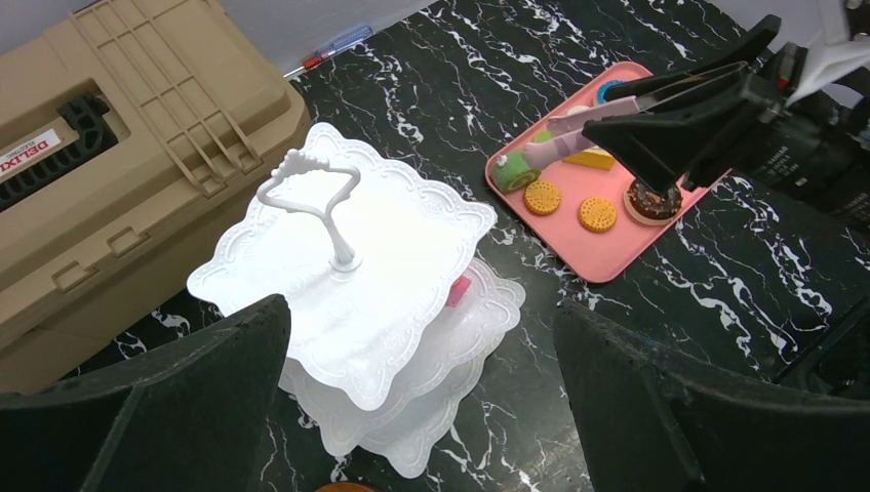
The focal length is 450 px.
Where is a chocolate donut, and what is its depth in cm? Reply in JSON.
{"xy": [654, 209], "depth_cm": 55.1}
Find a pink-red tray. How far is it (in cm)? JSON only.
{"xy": [596, 255], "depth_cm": 55.5}
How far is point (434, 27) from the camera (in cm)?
68.9
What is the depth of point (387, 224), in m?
0.297
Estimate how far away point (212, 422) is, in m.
0.097
